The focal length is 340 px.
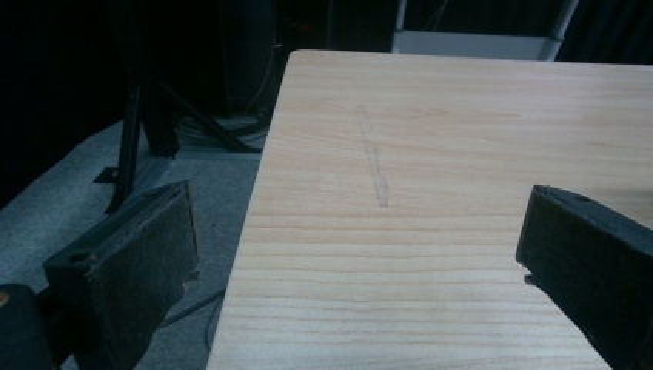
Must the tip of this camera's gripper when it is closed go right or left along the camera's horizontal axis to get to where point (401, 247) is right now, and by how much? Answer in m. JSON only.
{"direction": "right", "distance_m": 0.030}

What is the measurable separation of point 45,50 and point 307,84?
1138 millimetres

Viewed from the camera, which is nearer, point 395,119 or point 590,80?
point 395,119

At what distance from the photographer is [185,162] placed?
1210mm

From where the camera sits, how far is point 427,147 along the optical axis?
264mm

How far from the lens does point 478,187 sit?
22.5 cm

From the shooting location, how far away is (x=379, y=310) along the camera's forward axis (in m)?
0.149

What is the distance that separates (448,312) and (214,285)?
2.513ft

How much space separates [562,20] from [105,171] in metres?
1.594

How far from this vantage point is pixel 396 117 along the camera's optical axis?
303mm

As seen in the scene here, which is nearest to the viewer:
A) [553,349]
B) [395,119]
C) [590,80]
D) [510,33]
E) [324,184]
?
[553,349]

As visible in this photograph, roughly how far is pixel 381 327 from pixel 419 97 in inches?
10.21

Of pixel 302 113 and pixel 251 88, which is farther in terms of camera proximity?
pixel 251 88

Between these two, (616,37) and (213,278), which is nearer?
(213,278)

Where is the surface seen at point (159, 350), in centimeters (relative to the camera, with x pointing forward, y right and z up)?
(70.1, -35.3, -34.9)

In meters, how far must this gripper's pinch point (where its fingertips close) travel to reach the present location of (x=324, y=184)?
0.108

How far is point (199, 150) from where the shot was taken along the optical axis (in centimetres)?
124.6

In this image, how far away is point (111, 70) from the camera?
4.202ft

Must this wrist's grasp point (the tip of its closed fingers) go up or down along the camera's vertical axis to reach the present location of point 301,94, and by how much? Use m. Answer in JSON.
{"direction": "up", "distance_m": 0.099}

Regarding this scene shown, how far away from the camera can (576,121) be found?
1.031 feet

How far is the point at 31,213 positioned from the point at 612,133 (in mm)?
1307

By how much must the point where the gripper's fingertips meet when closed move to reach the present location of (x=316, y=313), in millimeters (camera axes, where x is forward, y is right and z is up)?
(34, -14, -49)

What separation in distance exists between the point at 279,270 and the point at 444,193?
11.9cm

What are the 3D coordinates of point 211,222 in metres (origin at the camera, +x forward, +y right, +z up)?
(0.984, -0.339, -0.110)

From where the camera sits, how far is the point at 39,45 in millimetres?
1016

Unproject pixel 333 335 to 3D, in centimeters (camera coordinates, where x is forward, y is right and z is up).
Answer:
(14.0, 0.3, -6.3)

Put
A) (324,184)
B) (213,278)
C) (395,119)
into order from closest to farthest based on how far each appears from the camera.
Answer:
(324,184)
(395,119)
(213,278)
